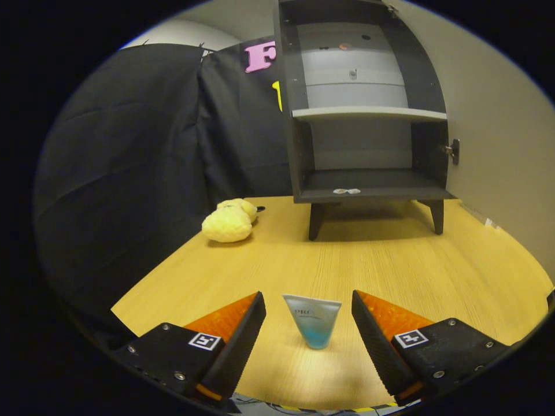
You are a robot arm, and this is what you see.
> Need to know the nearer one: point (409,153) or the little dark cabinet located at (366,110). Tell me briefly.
Should be the little dark cabinet located at (366,110).
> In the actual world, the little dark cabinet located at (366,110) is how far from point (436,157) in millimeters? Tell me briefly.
Roughly 222mm in a straight line.
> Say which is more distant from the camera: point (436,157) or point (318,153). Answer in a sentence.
Point (318,153) is farther.
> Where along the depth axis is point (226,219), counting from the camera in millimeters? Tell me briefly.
Close to 489mm.
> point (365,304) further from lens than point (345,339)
no
